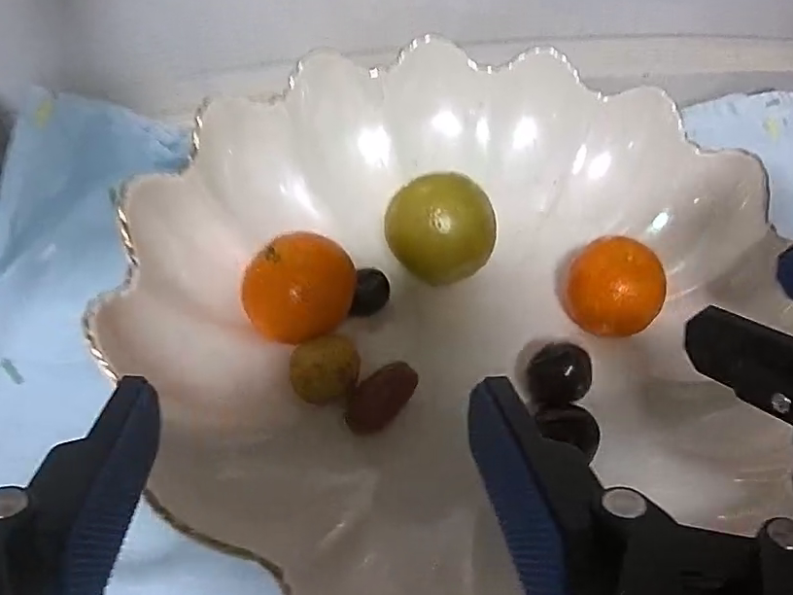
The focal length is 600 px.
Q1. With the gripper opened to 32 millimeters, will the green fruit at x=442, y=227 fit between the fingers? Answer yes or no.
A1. No.

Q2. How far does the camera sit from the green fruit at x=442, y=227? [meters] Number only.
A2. 0.241

